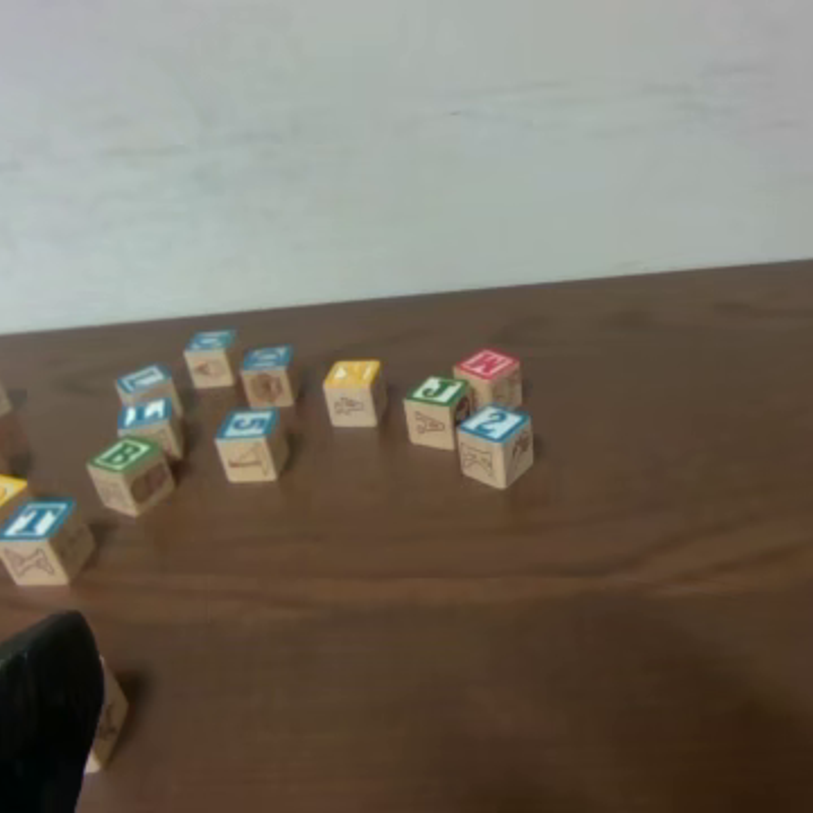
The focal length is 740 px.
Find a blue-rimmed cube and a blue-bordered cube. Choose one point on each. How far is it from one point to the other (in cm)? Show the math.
Blue-rimmed cube: at (46, 540), depth: about 34.5 cm
Blue-bordered cube: at (147, 418), depth: about 43.4 cm
Gap in the image plane: about 5.7 cm
Depth gap = 43.4 - 34.5 = 8.9 cm
Straight-line distance = sqrt(gap in the image plane^2 + depth gap^2) = sqrt(5.7^2 + 8.9^2) = 10.6 cm
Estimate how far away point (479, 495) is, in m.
0.383
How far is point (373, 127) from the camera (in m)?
0.559
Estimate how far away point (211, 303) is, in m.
0.637
